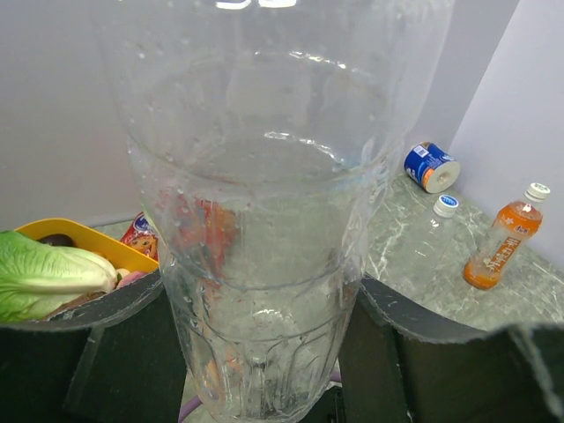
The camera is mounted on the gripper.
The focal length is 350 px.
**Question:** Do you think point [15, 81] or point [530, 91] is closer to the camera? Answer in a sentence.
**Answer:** Between point [15, 81] and point [530, 91], the lens is nearest to point [15, 81].

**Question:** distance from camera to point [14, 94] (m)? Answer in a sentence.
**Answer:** The camera sees point [14, 94] at a depth of 0.503m.

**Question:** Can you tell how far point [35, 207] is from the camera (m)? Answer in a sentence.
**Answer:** The picture puts point [35, 207] at a depth of 0.629m.

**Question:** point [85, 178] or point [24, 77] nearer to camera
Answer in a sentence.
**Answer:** Looking at point [85, 178] and point [24, 77], what sits nearer the lens is point [24, 77].

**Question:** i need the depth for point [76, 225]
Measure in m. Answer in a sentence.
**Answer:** Point [76, 225] appears at a camera distance of 0.526m.

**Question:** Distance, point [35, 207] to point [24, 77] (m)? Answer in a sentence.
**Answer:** The real-world distance between point [35, 207] and point [24, 77] is approximately 0.244m.

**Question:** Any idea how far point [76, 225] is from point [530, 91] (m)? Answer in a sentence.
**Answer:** The direct distance between point [76, 225] and point [530, 91] works out to 0.960m.

